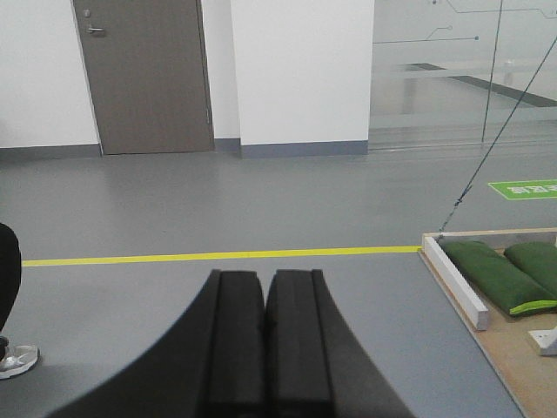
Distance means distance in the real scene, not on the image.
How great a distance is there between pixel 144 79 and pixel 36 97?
85.2cm

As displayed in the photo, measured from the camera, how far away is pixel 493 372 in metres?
1.252

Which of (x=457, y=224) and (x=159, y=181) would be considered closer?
(x=457, y=224)

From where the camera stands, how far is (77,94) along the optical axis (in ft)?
10.939

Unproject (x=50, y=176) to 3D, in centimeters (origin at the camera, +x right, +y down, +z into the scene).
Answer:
(-155.6, -10.0, 310.9)

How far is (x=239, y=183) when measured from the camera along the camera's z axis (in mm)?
2771

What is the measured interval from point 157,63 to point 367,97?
1571 millimetres

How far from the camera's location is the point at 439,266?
1.688m

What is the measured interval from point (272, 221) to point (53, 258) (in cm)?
105.1

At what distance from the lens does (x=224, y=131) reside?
11.219ft

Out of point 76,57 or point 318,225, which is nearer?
point 318,225

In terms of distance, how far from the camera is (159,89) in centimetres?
331.2

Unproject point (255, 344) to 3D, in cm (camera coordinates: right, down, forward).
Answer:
(-0.3, 3.2, 9.1)

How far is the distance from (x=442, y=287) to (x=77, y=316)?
1.358m

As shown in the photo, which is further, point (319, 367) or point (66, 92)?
point (66, 92)

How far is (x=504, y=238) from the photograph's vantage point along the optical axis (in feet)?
5.966

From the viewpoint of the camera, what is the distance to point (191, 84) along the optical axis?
10.811 ft

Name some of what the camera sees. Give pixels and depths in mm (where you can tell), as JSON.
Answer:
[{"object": "grey door", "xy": [143, 73], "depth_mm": 3272}, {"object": "grey floor", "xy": [261, 210], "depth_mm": 2375}, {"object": "taut cable", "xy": [495, 140]}]
